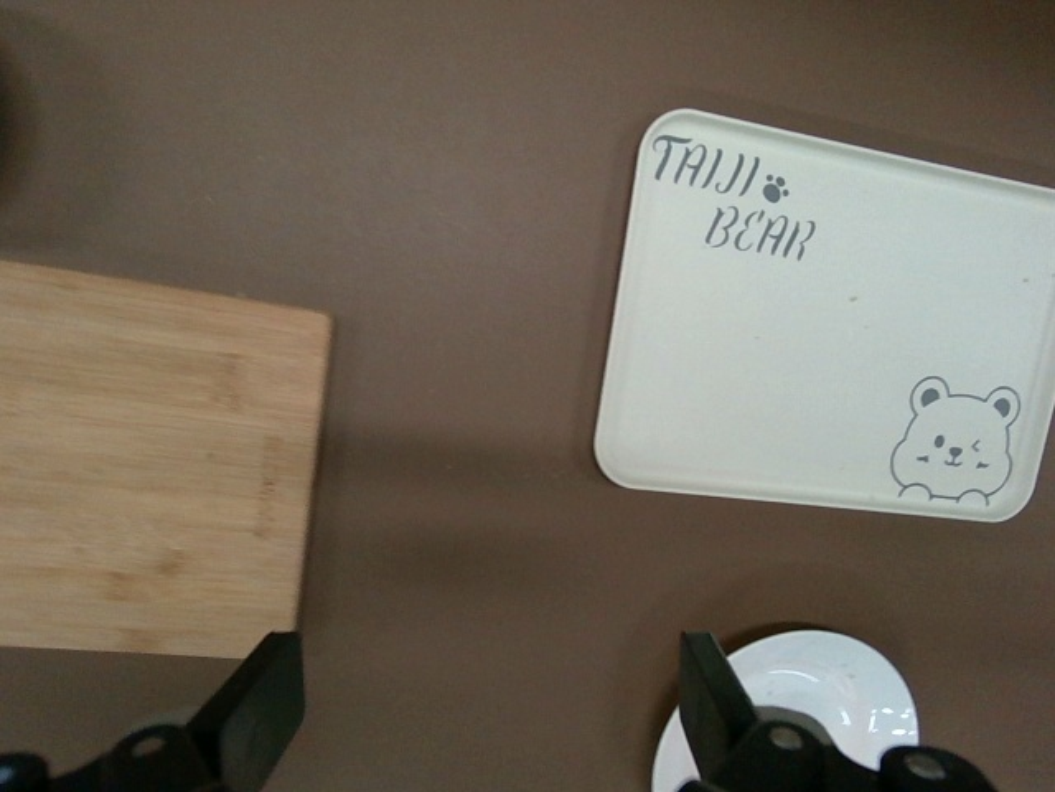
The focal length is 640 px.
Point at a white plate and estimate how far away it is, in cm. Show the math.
Pixel: (833, 329)
Edges: (812, 504), (865, 150)
Size in the image = √((865 − 812)² + (504 − 150)²) = 358 px
True size ≈ 26.9 cm
Depth = focal length × true size / size in the image = 640 × 26.9 / 358 = 48.1 cm
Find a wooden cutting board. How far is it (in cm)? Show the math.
Pixel: (162, 408)
Edges: (146, 650), (165, 288)
Size in the image = √((165 − 146)² + (650 − 288)²) = 362 px
True size ≈ 23.7 cm
Depth = focal length × true size / size in the image = 640 × 23.7 / 362 = 41.9 cm
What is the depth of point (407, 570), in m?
0.453
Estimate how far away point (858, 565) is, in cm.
51.7
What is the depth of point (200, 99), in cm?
39.3
